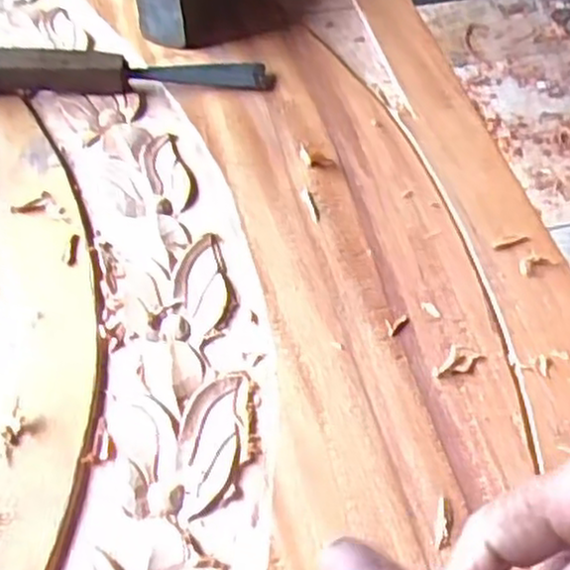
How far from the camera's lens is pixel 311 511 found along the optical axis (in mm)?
349

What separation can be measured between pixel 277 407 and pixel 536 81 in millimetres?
1893

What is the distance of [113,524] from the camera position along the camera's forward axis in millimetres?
351

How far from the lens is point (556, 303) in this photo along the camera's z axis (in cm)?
42.4

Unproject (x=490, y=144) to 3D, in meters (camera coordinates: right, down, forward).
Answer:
(0.134, -0.092, 0.504)

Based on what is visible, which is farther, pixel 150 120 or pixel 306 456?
pixel 150 120

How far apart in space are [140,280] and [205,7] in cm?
22.9

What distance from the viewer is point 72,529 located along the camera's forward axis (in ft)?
1.139

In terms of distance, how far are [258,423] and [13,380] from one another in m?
0.130

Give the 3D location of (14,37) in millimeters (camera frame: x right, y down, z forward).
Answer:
(-210, -192, 597)

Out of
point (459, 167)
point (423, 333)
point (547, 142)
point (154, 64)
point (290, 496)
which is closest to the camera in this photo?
point (290, 496)

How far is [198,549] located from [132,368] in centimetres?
10.5

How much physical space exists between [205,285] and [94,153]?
13.8cm

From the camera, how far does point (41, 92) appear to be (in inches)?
21.15

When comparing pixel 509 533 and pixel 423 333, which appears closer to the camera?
pixel 509 533

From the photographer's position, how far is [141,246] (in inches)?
17.88

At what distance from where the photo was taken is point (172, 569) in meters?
0.336

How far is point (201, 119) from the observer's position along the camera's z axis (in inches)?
20.63

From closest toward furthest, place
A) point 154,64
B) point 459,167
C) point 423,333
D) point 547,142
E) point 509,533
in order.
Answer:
point 509,533
point 423,333
point 459,167
point 154,64
point 547,142

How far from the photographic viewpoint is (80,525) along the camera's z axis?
0.349 m

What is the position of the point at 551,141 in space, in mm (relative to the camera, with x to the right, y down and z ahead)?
(656, -354, 1907)

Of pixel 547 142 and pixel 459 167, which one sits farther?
pixel 547 142

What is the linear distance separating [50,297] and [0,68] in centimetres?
18.9
